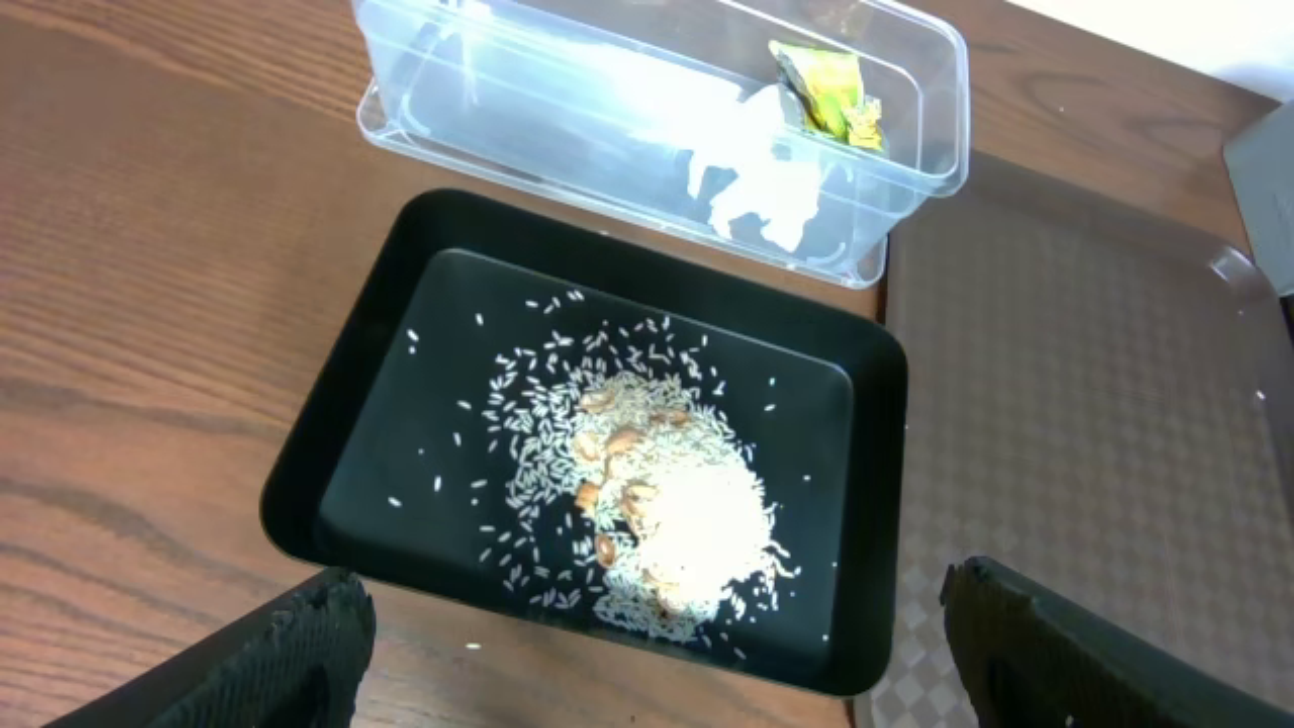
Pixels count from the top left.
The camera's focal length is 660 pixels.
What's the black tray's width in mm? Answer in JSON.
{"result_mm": 189}
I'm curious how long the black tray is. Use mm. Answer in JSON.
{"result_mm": 275}
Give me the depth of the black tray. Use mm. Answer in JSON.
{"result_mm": 359}
